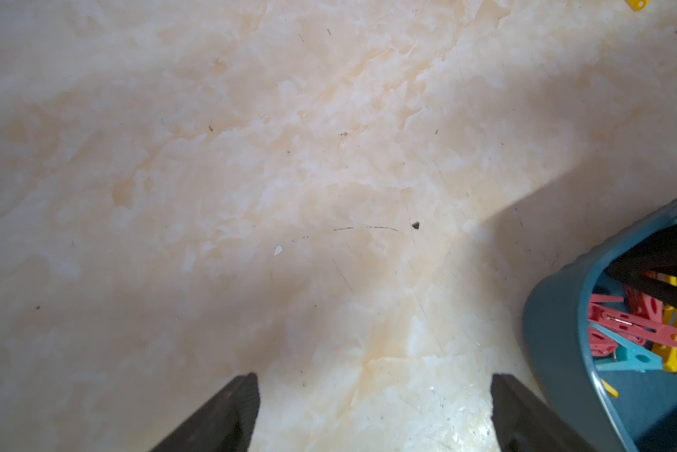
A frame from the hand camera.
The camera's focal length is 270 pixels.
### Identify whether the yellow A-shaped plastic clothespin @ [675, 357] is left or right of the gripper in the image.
Right.

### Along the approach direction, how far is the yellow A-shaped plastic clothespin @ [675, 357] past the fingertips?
7.0 centimeters.

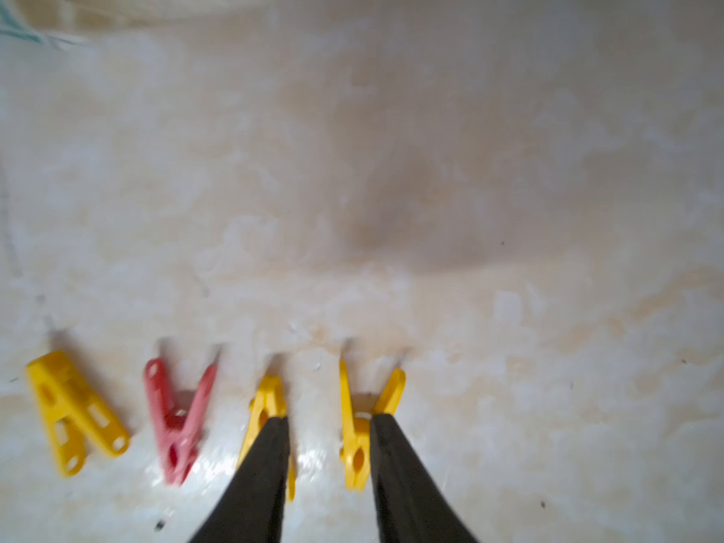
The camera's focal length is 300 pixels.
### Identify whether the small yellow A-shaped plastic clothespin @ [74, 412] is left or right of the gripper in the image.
Left.

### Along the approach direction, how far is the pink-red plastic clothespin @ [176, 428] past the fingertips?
3.2 centimeters.

